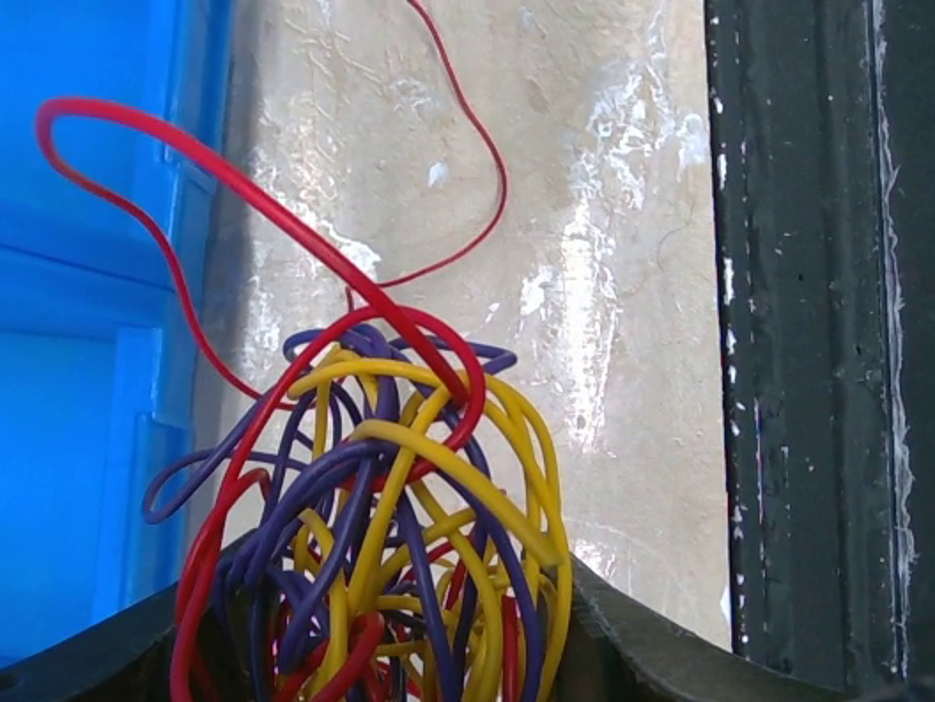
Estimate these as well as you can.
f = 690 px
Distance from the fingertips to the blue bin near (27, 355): 19.8cm.
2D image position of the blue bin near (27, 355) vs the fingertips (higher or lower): Higher.
